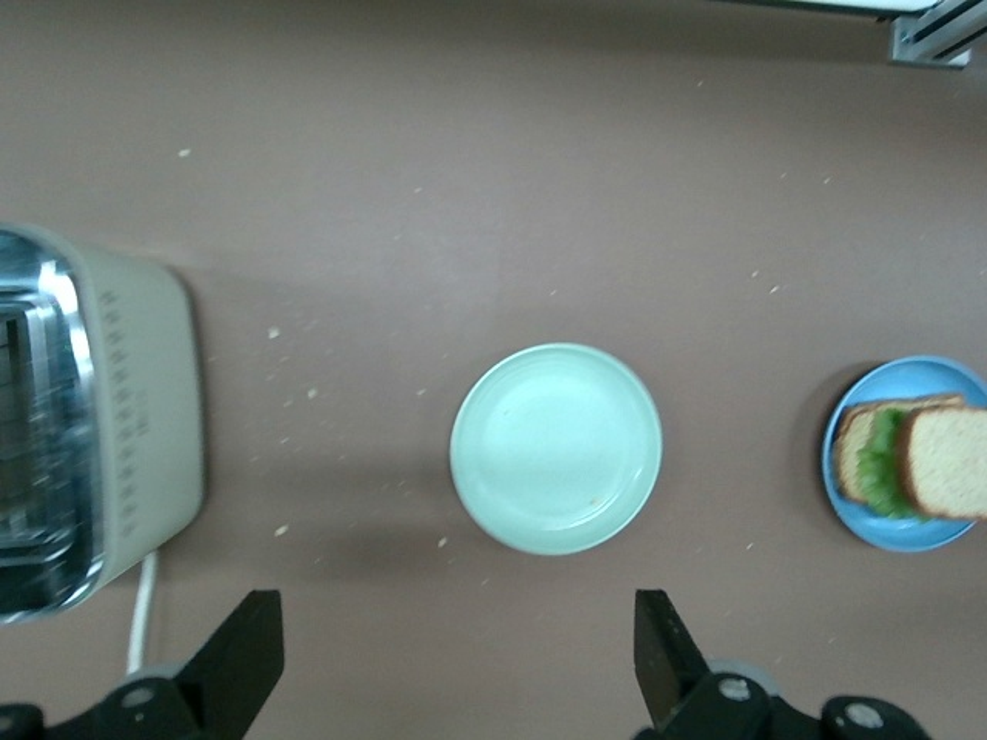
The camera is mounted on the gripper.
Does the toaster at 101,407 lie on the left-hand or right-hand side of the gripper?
left

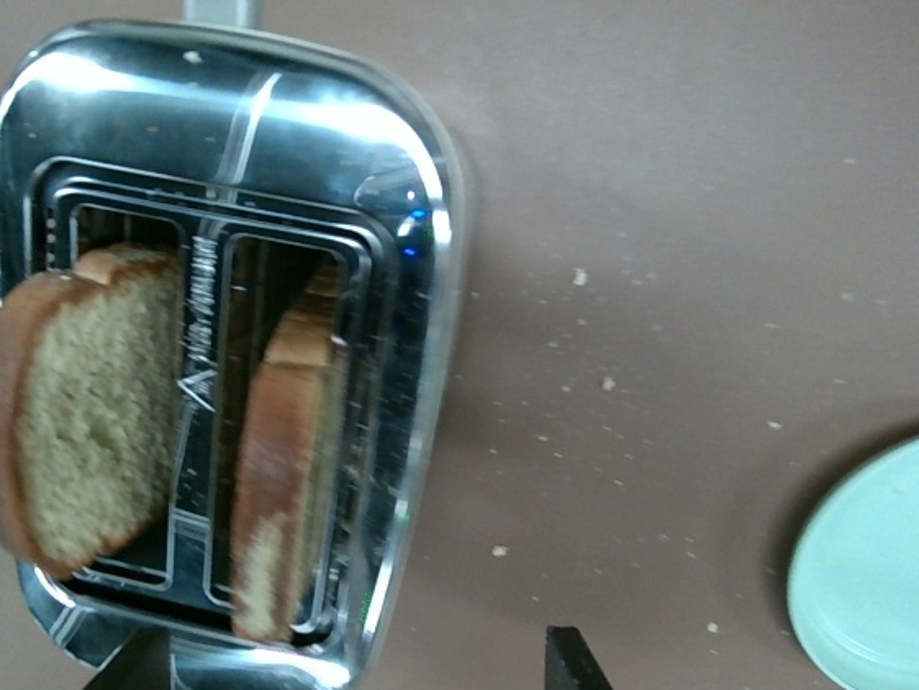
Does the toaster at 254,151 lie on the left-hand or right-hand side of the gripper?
left

